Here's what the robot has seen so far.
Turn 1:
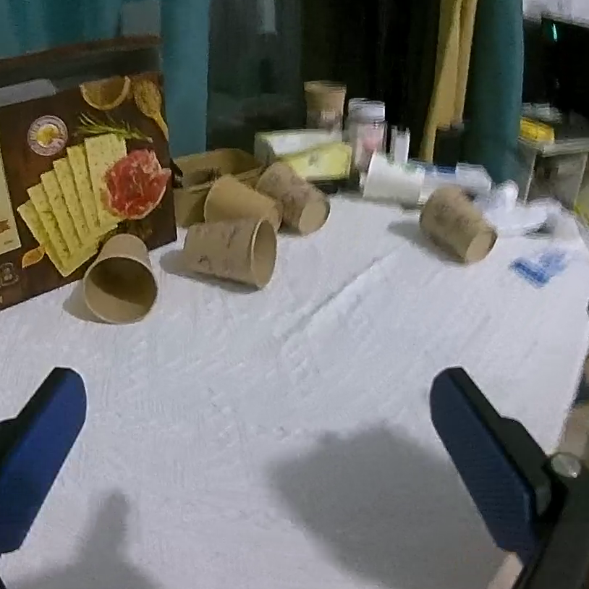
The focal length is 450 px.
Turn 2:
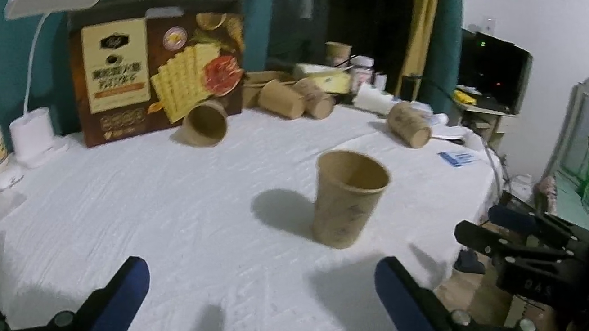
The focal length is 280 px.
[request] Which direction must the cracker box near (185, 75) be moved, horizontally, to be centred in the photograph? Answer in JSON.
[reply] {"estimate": "right"}
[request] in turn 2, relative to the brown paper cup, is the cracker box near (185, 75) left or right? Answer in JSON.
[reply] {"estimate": "left"}
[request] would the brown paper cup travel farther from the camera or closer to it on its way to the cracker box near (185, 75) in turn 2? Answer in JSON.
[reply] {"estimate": "farther"}
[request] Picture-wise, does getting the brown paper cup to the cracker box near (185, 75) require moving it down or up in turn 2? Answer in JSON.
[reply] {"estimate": "up"}
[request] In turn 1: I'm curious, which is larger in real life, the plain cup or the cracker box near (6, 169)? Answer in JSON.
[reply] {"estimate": "cracker box"}
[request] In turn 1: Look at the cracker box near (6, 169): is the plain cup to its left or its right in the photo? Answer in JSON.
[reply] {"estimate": "right"}
